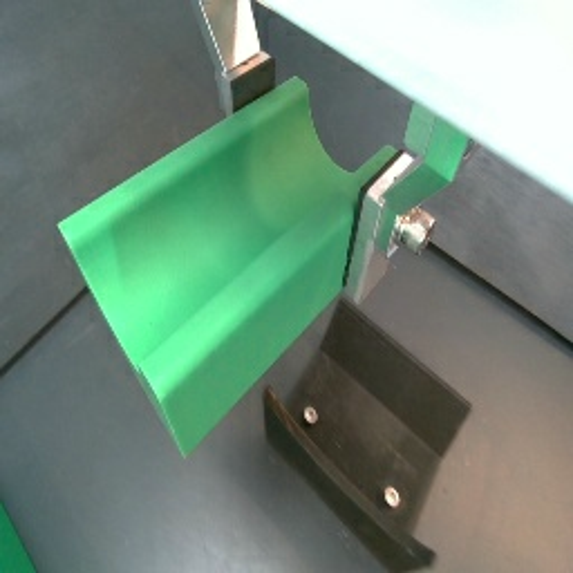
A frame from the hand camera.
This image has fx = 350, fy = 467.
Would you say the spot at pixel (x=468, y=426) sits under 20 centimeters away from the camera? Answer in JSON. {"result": false}
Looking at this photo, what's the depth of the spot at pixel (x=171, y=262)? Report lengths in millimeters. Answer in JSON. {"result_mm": 123}
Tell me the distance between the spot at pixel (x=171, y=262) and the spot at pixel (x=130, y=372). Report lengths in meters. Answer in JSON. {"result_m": 0.222}
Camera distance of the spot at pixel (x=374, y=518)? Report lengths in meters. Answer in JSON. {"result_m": 0.210}
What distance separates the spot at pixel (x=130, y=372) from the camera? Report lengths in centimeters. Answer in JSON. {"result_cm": 31.4}
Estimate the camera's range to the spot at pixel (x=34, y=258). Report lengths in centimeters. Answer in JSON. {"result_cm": 31.9}
